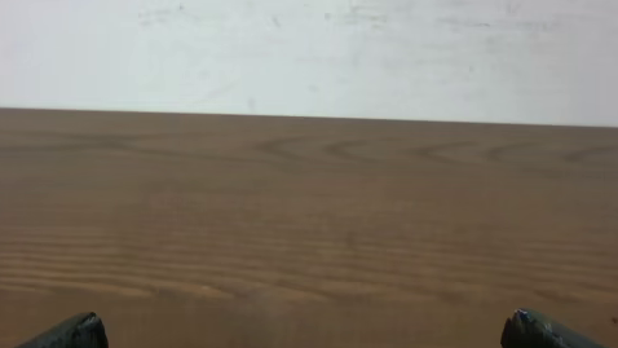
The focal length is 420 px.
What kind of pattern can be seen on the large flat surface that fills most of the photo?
It has a wood grain pattern with wavy streaks running across it.
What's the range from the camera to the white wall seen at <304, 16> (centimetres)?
54.8 cm.
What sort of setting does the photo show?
It shows a bare wooden surface with a pale wall or surface behind it.
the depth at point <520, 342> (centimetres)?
8.8 cm.
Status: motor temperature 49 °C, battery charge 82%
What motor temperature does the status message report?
The motor temperature is reported as 49 °C.
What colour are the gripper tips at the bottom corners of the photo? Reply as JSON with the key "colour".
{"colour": "black"}
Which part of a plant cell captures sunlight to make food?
The chloroplast
